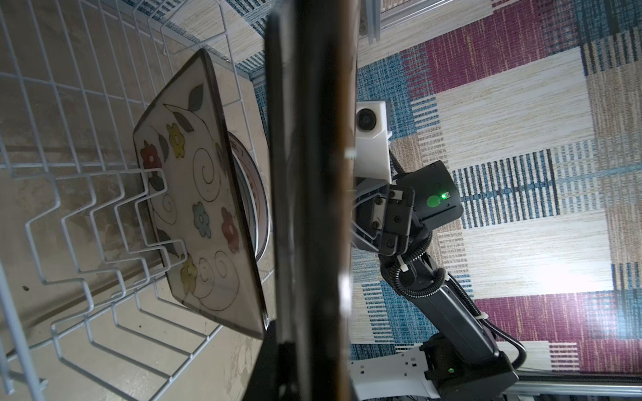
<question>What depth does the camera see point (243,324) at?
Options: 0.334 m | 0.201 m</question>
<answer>0.201 m</answer>
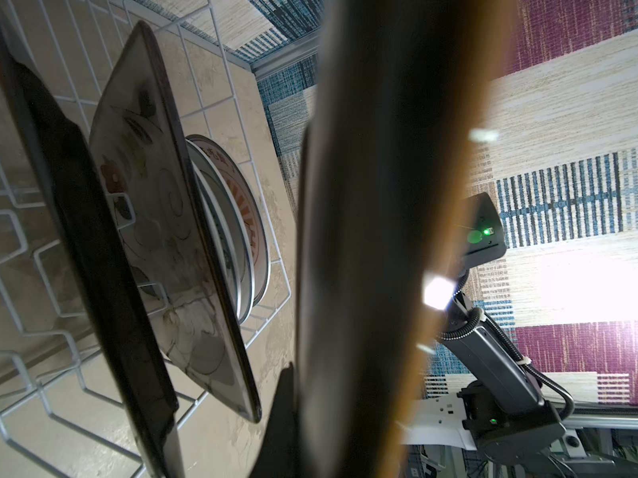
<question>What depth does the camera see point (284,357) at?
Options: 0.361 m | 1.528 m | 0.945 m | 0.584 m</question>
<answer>0.584 m</answer>
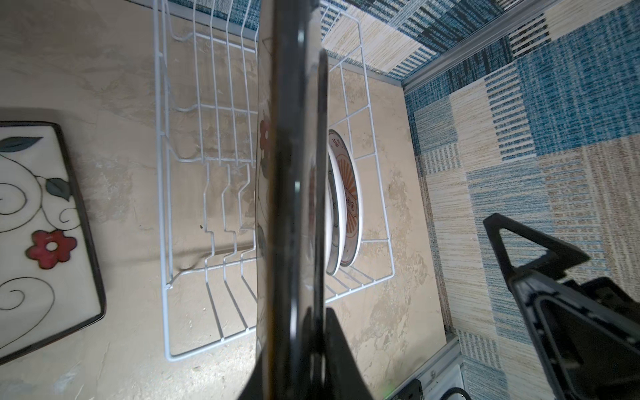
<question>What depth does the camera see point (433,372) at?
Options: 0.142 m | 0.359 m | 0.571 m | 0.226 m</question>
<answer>0.571 m</answer>
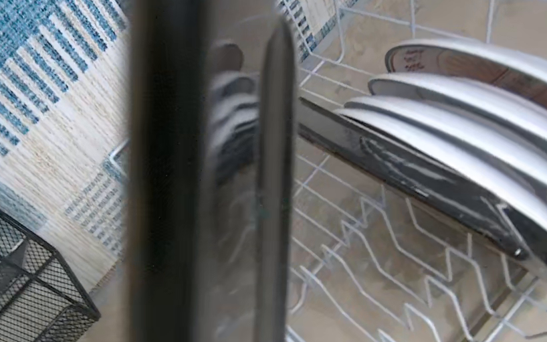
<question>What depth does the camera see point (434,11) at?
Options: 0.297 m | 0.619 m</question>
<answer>0.619 m</answer>
